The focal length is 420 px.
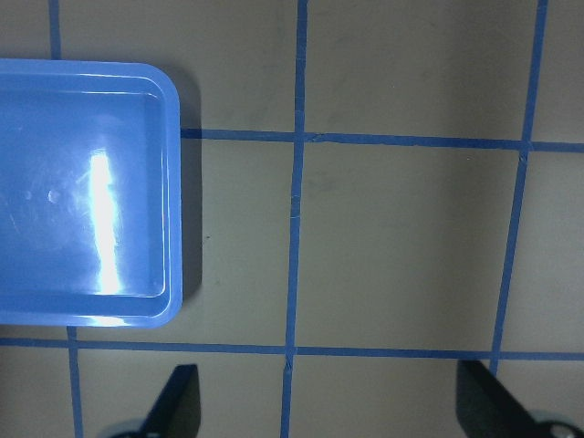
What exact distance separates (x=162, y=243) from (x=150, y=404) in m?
0.198

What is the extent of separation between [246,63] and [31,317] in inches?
13.59

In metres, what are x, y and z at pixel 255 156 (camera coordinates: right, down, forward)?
(-0.044, -0.062, 0.441)

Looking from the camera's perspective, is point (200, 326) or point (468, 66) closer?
point (468, 66)

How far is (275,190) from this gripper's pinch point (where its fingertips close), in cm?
30.4

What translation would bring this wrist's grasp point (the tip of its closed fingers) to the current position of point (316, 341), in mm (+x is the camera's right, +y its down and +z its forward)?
(10, 84, 323)

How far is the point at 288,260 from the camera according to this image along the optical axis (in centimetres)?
46.4

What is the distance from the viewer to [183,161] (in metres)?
0.441

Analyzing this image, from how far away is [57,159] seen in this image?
0.436 meters

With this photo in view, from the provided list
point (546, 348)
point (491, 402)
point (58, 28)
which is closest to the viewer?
point (491, 402)

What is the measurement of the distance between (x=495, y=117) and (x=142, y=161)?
36.9cm

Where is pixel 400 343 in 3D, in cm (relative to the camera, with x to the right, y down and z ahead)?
(11.8, 14.7, 48.5)

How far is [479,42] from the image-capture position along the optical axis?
42.4 centimetres

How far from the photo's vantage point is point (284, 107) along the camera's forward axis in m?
0.432

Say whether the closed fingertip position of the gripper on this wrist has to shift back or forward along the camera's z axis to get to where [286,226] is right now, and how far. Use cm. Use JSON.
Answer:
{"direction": "forward", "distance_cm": 29.7}

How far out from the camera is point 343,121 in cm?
43.6

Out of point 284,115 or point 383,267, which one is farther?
point 383,267

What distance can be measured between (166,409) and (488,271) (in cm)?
43.4

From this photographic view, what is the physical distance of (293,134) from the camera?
438mm

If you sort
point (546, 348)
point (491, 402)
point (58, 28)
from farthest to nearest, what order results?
1. point (546, 348)
2. point (58, 28)
3. point (491, 402)

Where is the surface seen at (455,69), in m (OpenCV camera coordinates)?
(0.161, -0.149, 0.428)

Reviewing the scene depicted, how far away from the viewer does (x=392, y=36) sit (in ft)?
1.382

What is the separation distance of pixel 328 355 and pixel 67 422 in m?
0.320

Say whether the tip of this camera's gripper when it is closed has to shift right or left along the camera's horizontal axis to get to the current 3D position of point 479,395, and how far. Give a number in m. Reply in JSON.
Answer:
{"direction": "right", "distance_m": 0.044}

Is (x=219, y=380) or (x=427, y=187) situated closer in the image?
(x=427, y=187)

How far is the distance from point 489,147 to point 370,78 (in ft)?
0.476

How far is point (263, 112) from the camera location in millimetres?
433
